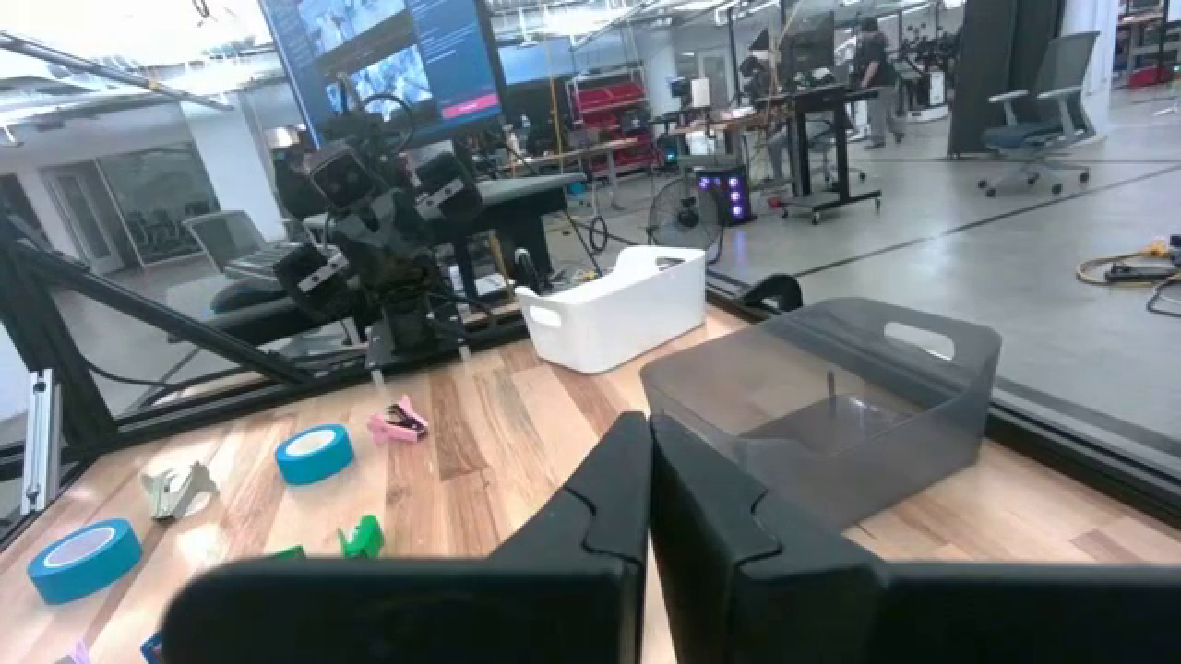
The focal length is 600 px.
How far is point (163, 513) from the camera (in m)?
0.49
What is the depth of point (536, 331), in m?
0.67
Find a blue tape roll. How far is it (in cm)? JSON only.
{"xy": [93, 556], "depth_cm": 42.3}
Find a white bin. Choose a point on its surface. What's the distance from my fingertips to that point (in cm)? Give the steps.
Where the fingertips would meet: pixel (651, 437), depth: about 10.9 cm
White bin: pixel (596, 323), depth: about 59.4 cm
Ahead = object depth - fingertip depth = 59.4 - 10.9 = 48.5 cm
Right of the fingertips: about -0.6 cm
Down from the fingertips: about -3.0 cm
Total distance = sqrt(ahead^2 + right^2 + down^2) = sqrt(48.5^2 + (-0.6)^2 + (-3.0)^2) = 48.6 cm
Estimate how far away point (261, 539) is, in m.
0.45
